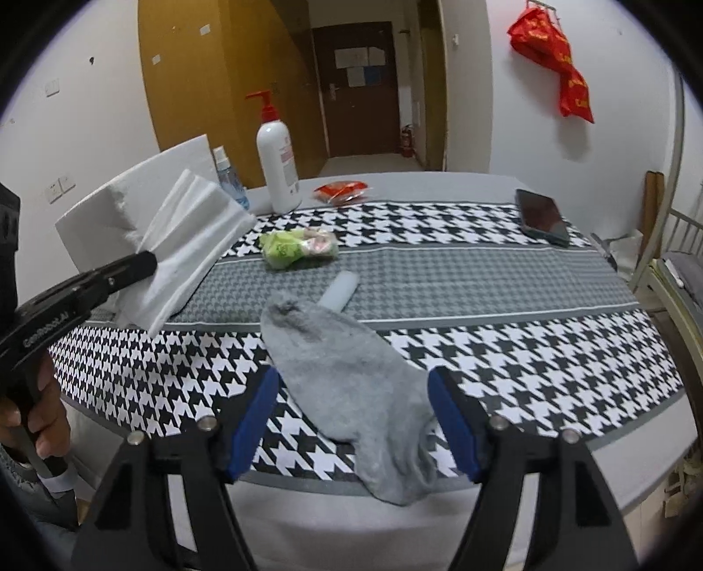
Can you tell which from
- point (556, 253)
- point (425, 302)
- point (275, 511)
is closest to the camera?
point (275, 511)

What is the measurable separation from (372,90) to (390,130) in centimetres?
64.2

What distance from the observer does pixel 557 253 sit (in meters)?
0.263

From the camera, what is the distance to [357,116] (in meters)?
3.099

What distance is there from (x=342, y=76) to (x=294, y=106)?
1.465 meters

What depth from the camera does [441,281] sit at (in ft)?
0.811

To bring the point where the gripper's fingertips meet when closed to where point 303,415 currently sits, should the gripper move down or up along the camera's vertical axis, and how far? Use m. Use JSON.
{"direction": "down", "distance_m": 0.041}

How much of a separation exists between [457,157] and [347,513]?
6.407 feet

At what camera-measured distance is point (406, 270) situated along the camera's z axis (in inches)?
10.39

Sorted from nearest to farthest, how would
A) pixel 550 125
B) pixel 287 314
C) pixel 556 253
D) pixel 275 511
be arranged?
pixel 275 511, pixel 287 314, pixel 556 253, pixel 550 125

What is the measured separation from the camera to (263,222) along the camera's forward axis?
0.386 metres

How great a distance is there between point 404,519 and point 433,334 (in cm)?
13.8

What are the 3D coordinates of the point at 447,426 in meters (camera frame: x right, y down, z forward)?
(0.035, 0.047, 0.087)

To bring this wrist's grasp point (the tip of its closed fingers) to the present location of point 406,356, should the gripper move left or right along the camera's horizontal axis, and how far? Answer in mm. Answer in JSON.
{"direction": "right", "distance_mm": 39}

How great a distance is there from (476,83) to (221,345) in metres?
1.597

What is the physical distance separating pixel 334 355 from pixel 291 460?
0.258ft

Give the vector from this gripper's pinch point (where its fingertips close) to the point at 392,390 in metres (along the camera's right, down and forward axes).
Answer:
(0.025, 0.023, 0.039)

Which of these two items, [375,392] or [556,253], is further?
[556,253]

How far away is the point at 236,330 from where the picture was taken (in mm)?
229

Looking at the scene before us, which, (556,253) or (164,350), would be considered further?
(556,253)

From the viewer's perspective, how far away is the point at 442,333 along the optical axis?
204 mm

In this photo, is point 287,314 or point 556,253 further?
point 556,253

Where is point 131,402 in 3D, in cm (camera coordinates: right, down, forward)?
(-20.6, 9.6, 17.3)

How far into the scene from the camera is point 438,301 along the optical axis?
0.751 ft

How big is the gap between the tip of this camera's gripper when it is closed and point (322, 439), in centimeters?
6.0

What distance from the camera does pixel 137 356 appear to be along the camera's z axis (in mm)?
213

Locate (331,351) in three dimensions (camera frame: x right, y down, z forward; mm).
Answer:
(-15, 37, 187)
